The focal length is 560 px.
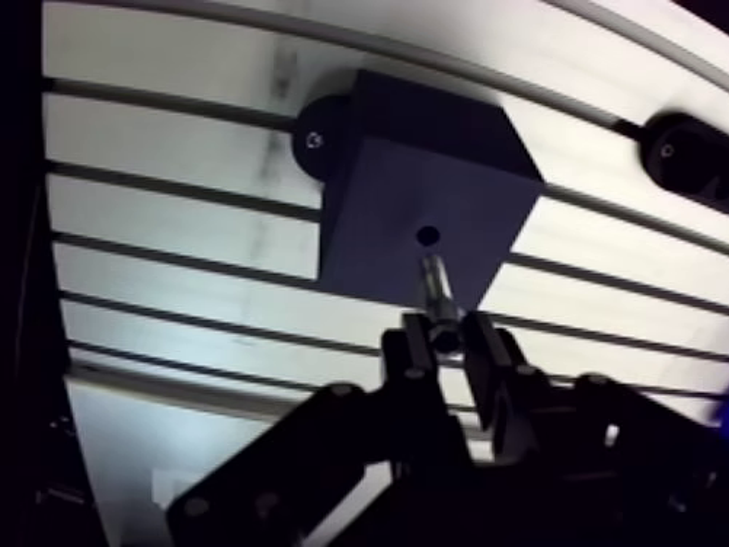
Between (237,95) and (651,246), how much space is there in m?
0.26

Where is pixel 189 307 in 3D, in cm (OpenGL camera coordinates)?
(-11.1, -2.2, -34.3)

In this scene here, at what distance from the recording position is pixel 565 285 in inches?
13.49

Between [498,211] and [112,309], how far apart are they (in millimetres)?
258

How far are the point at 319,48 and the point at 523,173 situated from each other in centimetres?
10.7

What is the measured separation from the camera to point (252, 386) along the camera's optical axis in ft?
1.30

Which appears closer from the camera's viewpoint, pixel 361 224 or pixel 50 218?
pixel 361 224

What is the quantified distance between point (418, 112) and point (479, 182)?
4.1cm

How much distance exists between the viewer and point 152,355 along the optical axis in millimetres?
371

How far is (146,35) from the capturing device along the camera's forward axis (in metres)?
0.23

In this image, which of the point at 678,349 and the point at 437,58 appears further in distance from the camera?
the point at 678,349

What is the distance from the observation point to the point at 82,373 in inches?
14.89

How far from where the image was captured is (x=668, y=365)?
0.41 meters

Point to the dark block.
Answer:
[424,189]

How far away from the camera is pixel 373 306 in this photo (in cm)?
34.8

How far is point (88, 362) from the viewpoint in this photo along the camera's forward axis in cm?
37.7

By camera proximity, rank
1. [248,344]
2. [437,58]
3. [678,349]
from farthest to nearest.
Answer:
[678,349], [248,344], [437,58]

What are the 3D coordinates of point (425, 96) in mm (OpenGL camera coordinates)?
(28, 79, -241)
